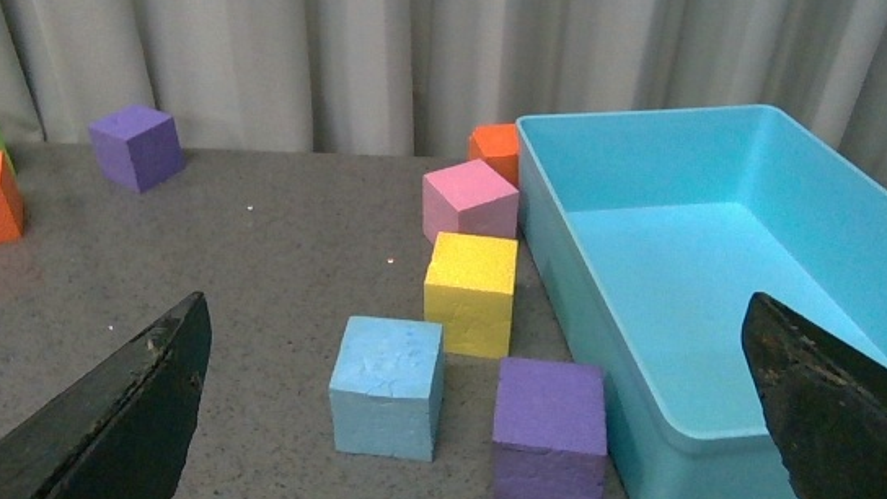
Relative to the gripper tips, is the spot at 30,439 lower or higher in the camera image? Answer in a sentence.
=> The spot at 30,439 is lower in the camera image.
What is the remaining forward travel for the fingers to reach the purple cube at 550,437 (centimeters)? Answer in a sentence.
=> The forward distance from the fingertips along the tool axis to the purple cube at 550,437 is 14.1 centimeters.
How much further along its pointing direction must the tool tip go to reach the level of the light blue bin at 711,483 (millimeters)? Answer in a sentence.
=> The forward offset of the light blue bin at 711,483 from the gripper's fingertips along the gripper's axis is 116 millimeters.
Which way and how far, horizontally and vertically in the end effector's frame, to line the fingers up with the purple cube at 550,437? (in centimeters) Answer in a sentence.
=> To line the gripper up with the purple cube at 550,437 in its own frame, it should move 6.3 centimeters to the right and 21.7 centimeters down.
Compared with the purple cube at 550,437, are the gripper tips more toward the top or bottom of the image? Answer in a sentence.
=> The gripper tips are closer to the top edge than the purple cube at 550,437.
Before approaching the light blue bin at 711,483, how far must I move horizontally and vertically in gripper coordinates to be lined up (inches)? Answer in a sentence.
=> To line the gripper up with the light blue bin at 711,483 in its own frame, it should move 5.4 inches to the right and 8.6 inches down.
